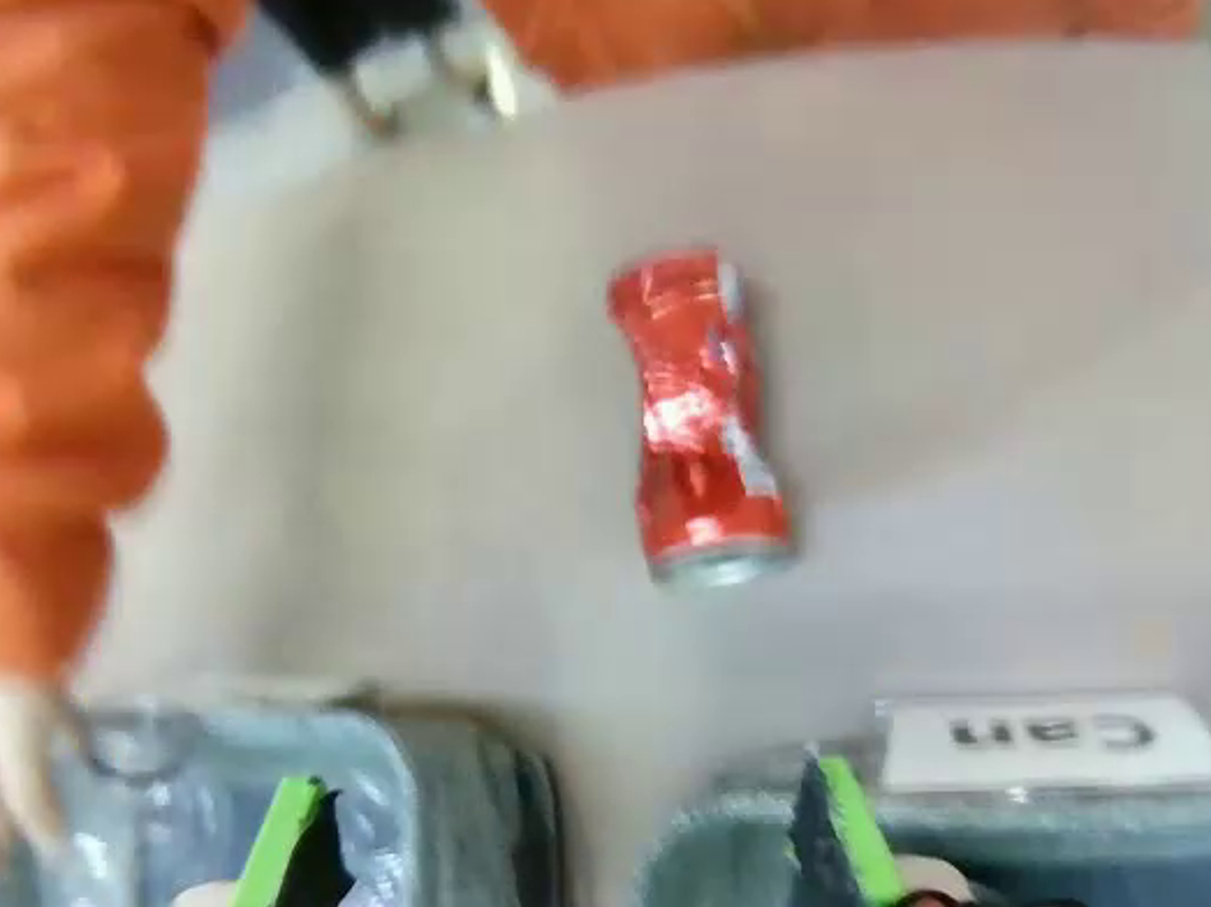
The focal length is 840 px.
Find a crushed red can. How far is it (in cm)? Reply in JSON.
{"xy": [709, 500], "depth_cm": 28.0}
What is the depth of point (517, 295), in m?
0.376
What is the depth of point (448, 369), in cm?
38.5
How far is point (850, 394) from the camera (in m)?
0.305
